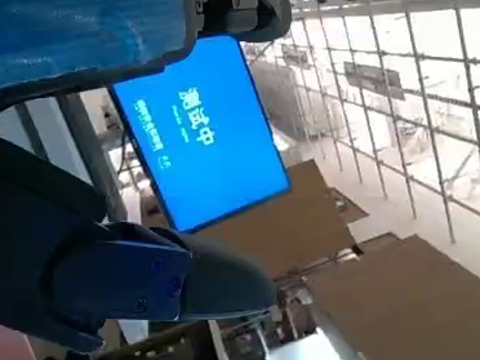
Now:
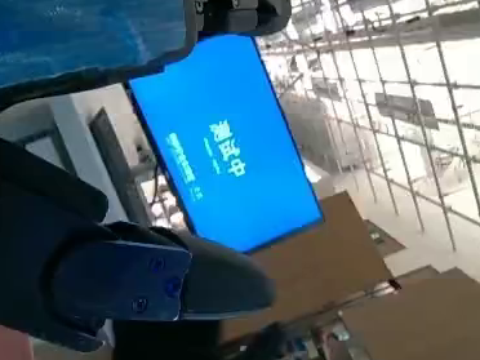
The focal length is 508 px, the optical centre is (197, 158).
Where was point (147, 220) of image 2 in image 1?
[114, 186]
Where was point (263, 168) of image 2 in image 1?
[233, 138]
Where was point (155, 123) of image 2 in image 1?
[123, 90]
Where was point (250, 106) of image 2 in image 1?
[221, 74]
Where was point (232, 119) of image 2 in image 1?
[202, 87]
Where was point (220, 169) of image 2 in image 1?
[188, 138]
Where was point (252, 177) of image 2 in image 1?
[220, 146]
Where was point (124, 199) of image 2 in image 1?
[90, 166]
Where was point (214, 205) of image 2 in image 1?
[183, 174]
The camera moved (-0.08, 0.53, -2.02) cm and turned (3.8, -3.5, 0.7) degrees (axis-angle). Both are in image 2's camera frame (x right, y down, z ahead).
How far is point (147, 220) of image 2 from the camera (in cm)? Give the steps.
Match in image 1: (114, 186)
Lens distortion: small
With the camera's turn undone = (114, 186) rotated by (-3.8, 3.5, -0.7) degrees = (146, 220)
Shift in x = 146 - 147 = -1 px, too small to triangulate
Depth by eye ≈ 130.2 cm
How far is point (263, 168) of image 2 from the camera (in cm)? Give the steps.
Match in image 1: (233, 138)
Lens distortion: small
With the camera's turn undone = (233, 138) rotated by (-3.8, 3.5, -0.7) degrees = (264, 171)
Shift in y = 171 - 168 = 3 px, too small to triangulate
Depth by eye ≈ 133.0 cm
